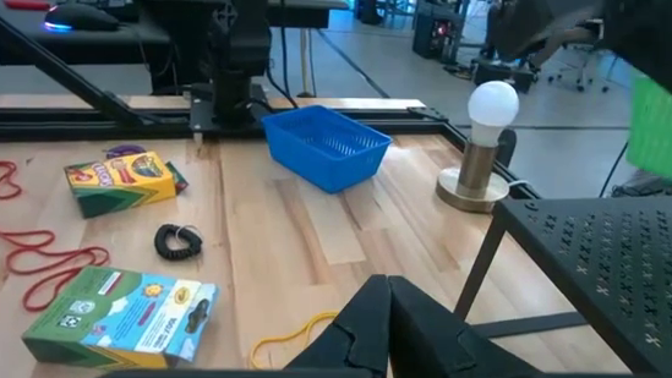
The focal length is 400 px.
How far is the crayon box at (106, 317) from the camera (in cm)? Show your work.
Real span ≈ 11.3 cm
Opposite edges: (45, 311), (204, 329)
Span in pixels = √((204 - 45)² + (329 - 311)²) = 160 px
Distance from the camera = focal length × real span / span in pixels = 400 × 11.3 / 160 = 28.2 cm
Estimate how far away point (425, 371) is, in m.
0.069
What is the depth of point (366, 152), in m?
0.504
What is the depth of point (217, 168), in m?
0.531
